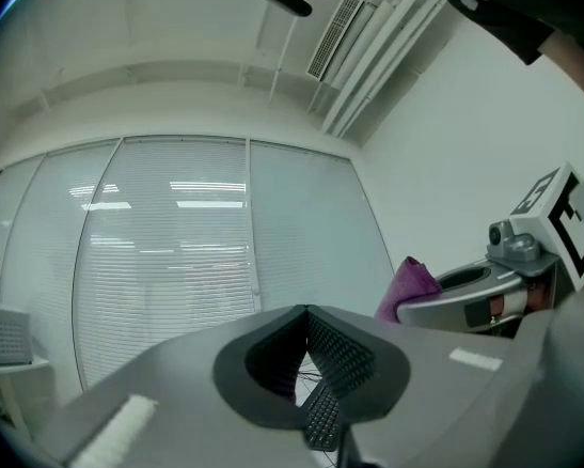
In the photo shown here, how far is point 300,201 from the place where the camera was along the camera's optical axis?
3.736 feet

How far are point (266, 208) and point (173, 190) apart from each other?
0.604 metres

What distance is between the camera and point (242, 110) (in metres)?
1.371

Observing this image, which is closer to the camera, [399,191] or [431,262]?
[431,262]

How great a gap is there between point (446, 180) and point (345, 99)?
130.7 centimetres

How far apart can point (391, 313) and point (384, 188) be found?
155.5 cm

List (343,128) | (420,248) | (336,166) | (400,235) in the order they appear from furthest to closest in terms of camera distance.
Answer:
(343,128) > (336,166) > (400,235) > (420,248)

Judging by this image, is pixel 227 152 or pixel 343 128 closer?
pixel 227 152

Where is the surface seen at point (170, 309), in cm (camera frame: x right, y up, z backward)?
(-59.8, -37.2, -66.1)

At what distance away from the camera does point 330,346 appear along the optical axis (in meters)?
0.077

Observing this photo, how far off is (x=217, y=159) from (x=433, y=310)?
130.7cm

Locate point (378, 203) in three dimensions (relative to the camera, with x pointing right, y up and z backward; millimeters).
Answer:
(833, 291, -1408)

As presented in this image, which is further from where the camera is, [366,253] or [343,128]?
[343,128]

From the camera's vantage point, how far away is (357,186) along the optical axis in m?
1.421

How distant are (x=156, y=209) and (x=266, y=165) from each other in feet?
2.652

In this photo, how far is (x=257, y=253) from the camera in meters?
0.905

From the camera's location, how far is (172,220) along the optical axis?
810mm

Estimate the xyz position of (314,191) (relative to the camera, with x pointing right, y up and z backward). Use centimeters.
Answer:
(17.2, 32.9, -121.4)

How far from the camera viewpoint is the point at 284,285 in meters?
0.882

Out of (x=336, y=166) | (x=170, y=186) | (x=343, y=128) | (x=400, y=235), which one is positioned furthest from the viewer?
(x=343, y=128)

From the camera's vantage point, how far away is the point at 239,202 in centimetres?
98.6

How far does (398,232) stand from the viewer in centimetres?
117.9

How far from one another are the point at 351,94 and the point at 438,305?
2126 millimetres
